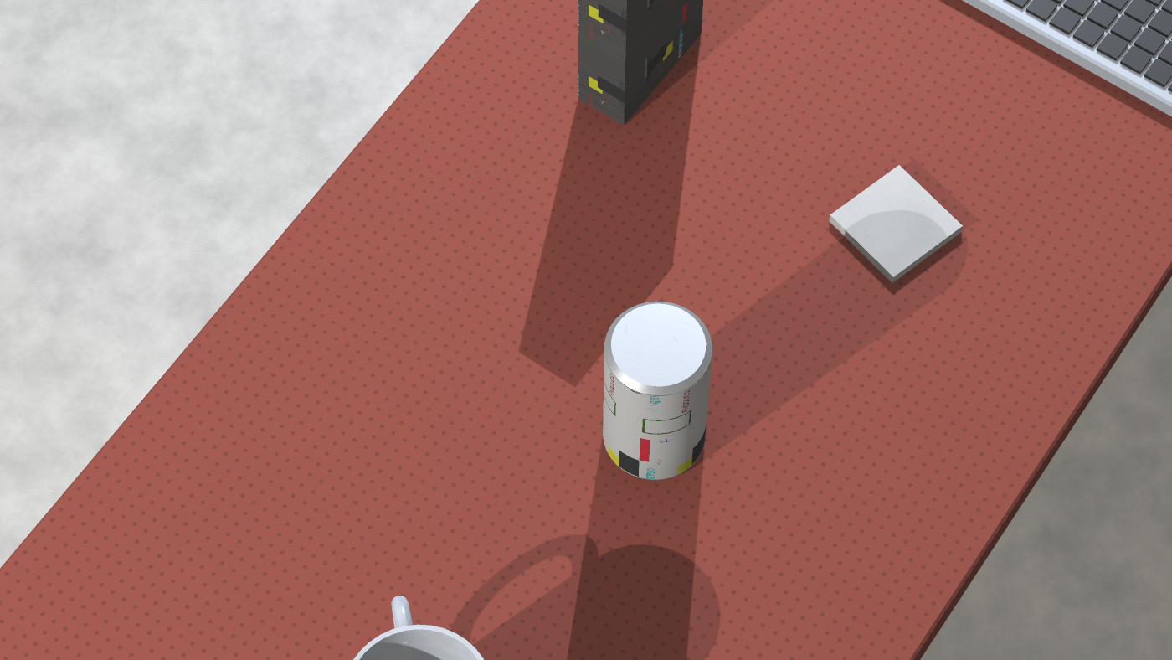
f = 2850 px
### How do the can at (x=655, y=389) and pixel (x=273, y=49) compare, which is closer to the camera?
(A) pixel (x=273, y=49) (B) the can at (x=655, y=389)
(B) the can at (x=655, y=389)

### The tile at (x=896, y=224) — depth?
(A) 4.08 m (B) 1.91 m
(B) 1.91 m

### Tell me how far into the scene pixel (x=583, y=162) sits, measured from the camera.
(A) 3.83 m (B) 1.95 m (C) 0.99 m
(B) 1.95 m

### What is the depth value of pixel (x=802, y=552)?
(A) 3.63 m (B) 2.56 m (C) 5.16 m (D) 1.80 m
(D) 1.80 m

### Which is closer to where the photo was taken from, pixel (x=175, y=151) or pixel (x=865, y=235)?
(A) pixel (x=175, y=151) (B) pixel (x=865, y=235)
(B) pixel (x=865, y=235)

